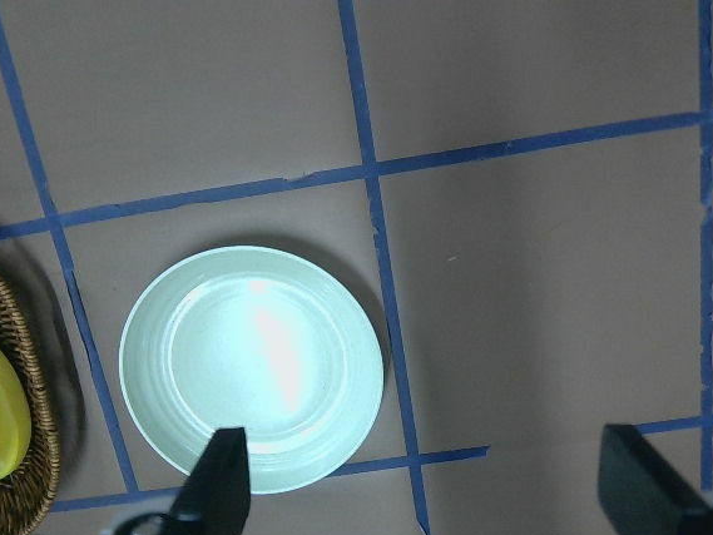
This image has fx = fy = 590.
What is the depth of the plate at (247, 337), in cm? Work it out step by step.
Physical size ≈ 19.6 cm
Opposite edges: (124, 331), (379, 403)
Size in pixels = √((379 - 124)² + (403 - 331)²) = 265 px
Distance from the camera = focal length × physical size / size in pixels = 590 × 19.6 / 265 = 43.6 cm
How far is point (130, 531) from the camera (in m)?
0.098
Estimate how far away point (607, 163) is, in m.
0.419
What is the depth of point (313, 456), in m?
0.464
